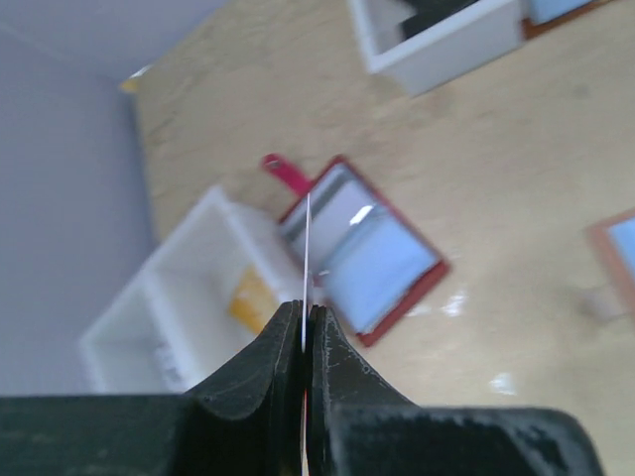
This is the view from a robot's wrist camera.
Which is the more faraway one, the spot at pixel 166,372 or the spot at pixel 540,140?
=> Between the spot at pixel 166,372 and the spot at pixel 540,140, the greater distance from the camera belongs to the spot at pixel 166,372.
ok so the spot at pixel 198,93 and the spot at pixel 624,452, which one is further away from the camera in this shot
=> Of the spot at pixel 198,93 and the spot at pixel 624,452, the camera is farther from the spot at pixel 198,93.
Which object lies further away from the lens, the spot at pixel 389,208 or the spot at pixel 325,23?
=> Between the spot at pixel 389,208 and the spot at pixel 325,23, the greater distance from the camera belongs to the spot at pixel 325,23.
